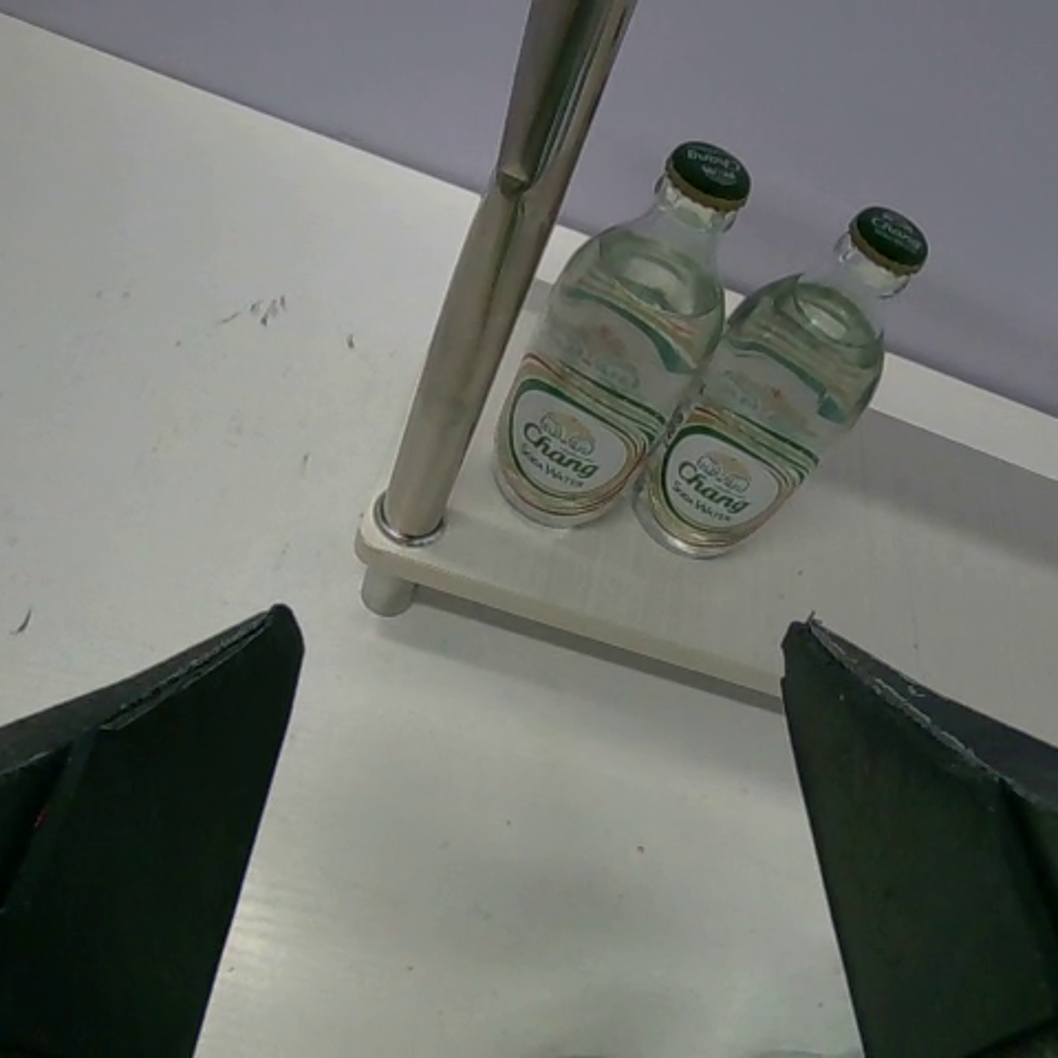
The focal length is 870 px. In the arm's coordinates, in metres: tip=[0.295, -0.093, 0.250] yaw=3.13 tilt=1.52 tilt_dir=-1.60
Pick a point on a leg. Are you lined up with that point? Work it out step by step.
Leg: at (510, 265)
Where the gripper would land, going straight down: (340, 922)
Offset right in the image ~ -0.005 m, after correcting for the viewing angle (in raw pixels, the point is right of the landing spot)
Offset up in the image ~ 0.132 m
Image right, in the arm's axes = (cos(yaw), sin(yaw)) = (cos(3.13), sin(3.13)) = (-1.000, 0.012)
Image up, in the arm's axes = (-sin(yaw), cos(yaw)) = (-0.012, -1.000)
Move = offset right * image right + offset up * image up = -0.005 * (-1.000, 0.012) + 0.132 * (-0.012, -1.000) = (0.003, -0.132) m
Target = tip + move = (0.295, -0.093) + (0.003, -0.132) = (0.298, -0.225) m
Distance to move = sqrt(0.003**2 + (-0.132)**2) = 0.132 m
Lined up (within 0.02 m)? 0.132 >= 0.02, so no
